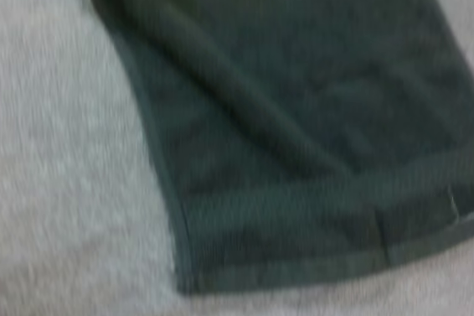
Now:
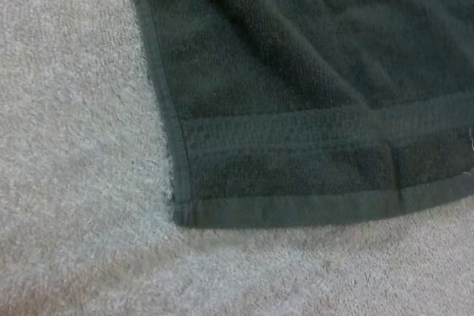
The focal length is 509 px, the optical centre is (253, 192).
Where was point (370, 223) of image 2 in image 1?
[359, 280]
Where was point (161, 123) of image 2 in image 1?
[163, 203]
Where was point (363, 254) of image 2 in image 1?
[354, 309]
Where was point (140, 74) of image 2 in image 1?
[142, 160]
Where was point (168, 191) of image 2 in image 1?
[171, 264]
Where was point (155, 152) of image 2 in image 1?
[158, 230]
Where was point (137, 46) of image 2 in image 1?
[139, 135]
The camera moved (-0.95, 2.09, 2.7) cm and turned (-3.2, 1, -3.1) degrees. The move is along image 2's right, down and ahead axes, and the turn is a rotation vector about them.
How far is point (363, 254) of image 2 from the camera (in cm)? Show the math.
In image 1: (354, 309)
Lens distortion: small
Without the rotation = (354, 309) rotated by (3.2, -1, 3.1) degrees = (338, 284)
Shift in y = 284 - 254 = 30 px
Pixels from centre = 284 - 192 = 92 px
Depth = (focal length * move down - pixels from centre * move ahead) / shift = (509 * 2.09 - 92 * 2.7) / 30 = (1063.81 - 248.4) / 30 = 815.41 / 30 = 27.2 cm
